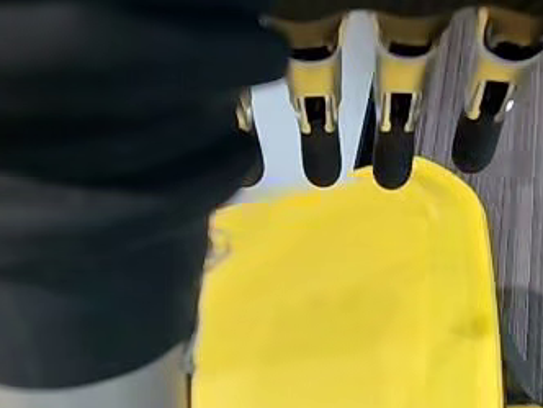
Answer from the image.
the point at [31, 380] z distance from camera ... 0.050 meters
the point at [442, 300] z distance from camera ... 0.284 meters
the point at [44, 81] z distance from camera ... 0.044 meters
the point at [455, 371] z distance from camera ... 0.258 meters
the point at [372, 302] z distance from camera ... 0.307 meters
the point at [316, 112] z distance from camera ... 0.161 meters
